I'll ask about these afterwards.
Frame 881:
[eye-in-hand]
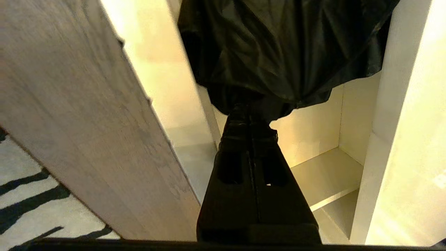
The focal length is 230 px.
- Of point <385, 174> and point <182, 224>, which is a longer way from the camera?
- Point <182, 224>.
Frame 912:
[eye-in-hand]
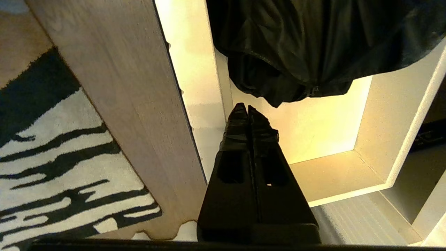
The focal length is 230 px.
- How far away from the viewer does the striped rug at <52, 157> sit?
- 56.9 cm.
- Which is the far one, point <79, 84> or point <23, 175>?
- Point <23, 175>.
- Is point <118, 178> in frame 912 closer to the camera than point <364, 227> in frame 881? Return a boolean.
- False
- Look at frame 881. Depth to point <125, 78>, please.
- 47.5 cm.
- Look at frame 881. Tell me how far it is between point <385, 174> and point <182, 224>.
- 71.3 cm.
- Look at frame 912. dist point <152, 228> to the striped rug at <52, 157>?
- 41.6 cm.
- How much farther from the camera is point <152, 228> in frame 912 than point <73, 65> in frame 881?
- 38.0 cm.
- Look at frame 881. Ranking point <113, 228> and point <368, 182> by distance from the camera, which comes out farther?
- Point <113, 228>.
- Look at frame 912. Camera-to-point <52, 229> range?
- 70.3 cm.
